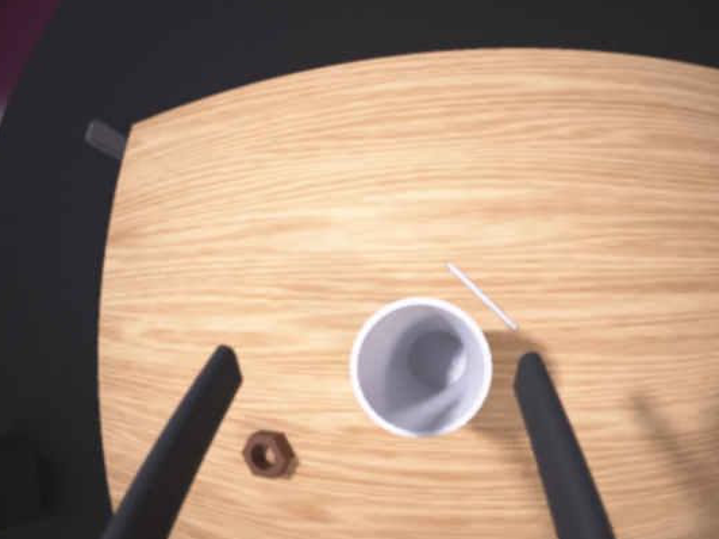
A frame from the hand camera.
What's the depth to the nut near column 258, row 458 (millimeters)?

Approx. 306mm

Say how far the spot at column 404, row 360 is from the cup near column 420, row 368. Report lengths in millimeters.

Approx. 16mm

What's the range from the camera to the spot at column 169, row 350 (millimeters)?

Approx. 365mm

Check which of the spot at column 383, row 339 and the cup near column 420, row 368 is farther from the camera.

The cup near column 420, row 368

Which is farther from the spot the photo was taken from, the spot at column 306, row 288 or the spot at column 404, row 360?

The spot at column 306, row 288

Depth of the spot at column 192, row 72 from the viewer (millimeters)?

Approx. 1611mm

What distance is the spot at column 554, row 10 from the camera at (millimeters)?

Approx. 1153mm

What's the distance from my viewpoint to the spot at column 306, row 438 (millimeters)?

Approx. 307mm

